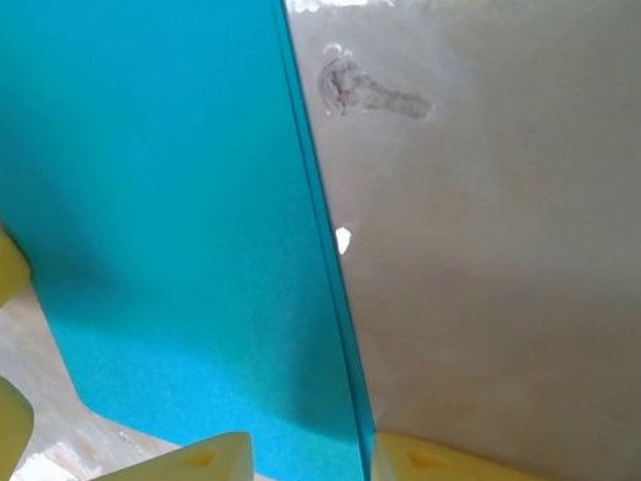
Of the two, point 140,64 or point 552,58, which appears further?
point 140,64

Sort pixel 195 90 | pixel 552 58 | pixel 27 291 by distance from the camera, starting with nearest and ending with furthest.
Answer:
pixel 552 58 → pixel 195 90 → pixel 27 291

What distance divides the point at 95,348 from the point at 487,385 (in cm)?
9.9

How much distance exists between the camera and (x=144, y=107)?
0.277 ft

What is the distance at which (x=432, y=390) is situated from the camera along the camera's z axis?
78 mm

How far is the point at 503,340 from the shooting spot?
0.223ft

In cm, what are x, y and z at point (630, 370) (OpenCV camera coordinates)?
(3.5, 1.5, 6.1)

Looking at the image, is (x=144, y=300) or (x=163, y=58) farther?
(x=144, y=300)

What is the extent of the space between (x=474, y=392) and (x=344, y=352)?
0.068 feet

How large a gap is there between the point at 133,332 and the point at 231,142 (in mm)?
60

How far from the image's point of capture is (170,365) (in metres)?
0.115

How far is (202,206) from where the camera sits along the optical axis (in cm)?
8.7

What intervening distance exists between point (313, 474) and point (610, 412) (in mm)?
60

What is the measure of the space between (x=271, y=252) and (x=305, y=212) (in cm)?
1.1

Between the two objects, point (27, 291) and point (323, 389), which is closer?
point (323, 389)

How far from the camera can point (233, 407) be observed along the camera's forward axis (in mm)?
109

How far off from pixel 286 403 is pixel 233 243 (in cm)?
3.3

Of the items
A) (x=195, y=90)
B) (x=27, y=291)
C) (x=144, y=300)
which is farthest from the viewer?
(x=27, y=291)

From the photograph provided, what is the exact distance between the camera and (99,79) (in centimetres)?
8.7

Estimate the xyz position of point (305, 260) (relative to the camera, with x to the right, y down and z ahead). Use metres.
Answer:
(-0.002, 0.003, 0.080)

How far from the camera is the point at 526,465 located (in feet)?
0.245

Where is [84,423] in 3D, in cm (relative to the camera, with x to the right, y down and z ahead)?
(-7.2, 5.6, 15.9)

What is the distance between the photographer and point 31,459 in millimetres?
209
